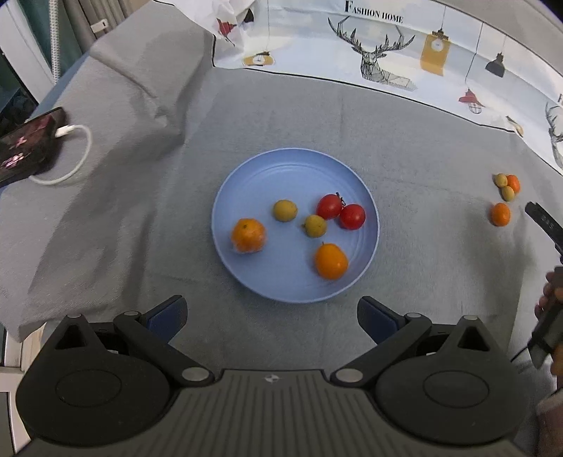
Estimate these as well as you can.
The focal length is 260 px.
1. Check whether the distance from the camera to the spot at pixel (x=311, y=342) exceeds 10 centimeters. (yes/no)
Yes
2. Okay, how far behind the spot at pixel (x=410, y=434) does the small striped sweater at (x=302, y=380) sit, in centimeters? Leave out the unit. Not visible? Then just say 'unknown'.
unknown
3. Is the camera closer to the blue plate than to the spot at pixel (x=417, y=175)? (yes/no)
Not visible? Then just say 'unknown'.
Yes
